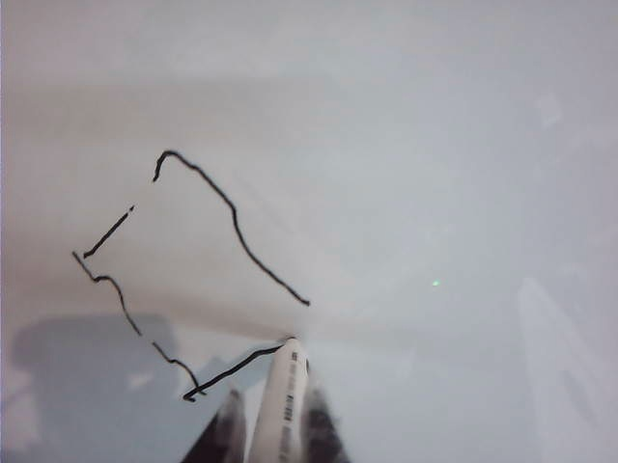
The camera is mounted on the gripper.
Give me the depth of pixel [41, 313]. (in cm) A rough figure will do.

Pixel [41, 313] sits about 25 cm away.

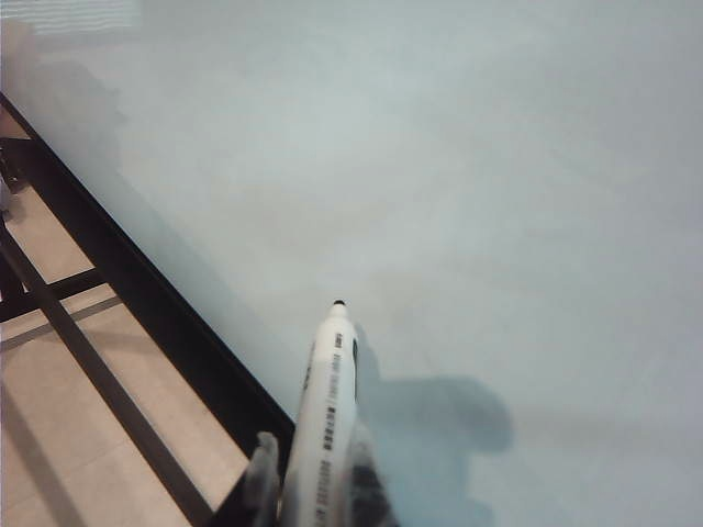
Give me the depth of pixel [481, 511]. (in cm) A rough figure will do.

Pixel [481, 511] sits about 23 cm away.

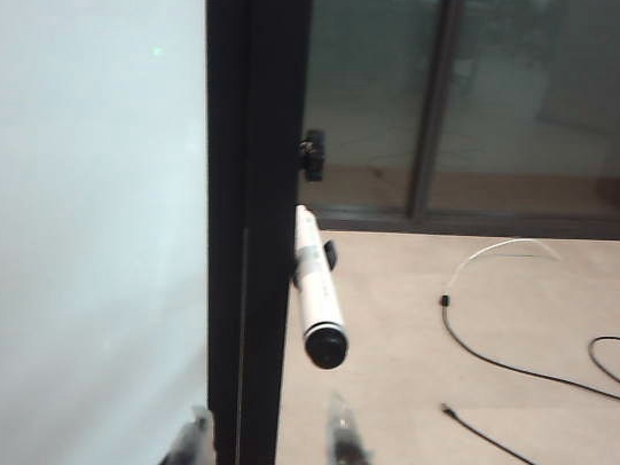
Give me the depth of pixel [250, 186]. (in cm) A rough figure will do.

Pixel [250, 186] sits about 20 cm away.

